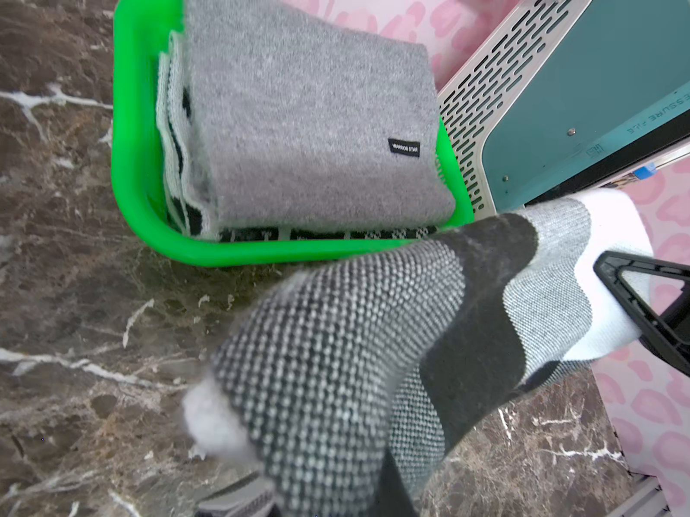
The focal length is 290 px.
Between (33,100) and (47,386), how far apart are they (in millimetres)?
250

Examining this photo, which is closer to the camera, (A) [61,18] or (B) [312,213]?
(B) [312,213]

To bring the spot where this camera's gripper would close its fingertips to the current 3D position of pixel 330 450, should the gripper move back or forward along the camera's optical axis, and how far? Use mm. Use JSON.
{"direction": "back", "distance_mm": 38}

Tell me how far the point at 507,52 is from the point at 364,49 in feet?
0.757

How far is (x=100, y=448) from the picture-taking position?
217 millimetres

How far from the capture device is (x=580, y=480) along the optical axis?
0.445 m

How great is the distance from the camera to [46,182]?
257mm

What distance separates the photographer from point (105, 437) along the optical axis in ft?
0.721

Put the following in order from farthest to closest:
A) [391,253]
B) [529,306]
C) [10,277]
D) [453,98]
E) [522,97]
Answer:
[453,98] > [522,97] > [10,277] > [529,306] > [391,253]

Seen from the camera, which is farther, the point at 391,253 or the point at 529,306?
the point at 529,306

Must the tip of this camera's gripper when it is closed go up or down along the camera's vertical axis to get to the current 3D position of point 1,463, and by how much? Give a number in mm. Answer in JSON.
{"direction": "down", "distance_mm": 79}

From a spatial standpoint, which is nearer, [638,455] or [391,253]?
[391,253]

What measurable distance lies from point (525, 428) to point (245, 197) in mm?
488

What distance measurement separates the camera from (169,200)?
23.3 centimetres

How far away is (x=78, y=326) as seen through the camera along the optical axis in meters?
0.234

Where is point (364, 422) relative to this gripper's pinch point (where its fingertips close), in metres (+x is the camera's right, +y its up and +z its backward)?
(0.004, 0.017, 0.033)

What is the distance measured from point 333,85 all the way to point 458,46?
1.156 feet

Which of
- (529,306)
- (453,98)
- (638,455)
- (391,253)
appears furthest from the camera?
(638,455)

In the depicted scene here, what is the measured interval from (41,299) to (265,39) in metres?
0.282

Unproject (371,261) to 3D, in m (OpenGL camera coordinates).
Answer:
(0.008, -0.001, -0.083)

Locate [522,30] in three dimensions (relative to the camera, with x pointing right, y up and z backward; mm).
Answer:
(240, 289, -391)

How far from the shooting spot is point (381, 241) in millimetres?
286

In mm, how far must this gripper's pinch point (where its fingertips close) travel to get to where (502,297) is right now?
115

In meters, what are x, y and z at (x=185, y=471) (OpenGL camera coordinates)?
(-0.129, -0.162, -0.235)

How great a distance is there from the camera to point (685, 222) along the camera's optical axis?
53.6 centimetres

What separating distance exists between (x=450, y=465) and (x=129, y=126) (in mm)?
452

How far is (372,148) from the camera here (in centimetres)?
31.7
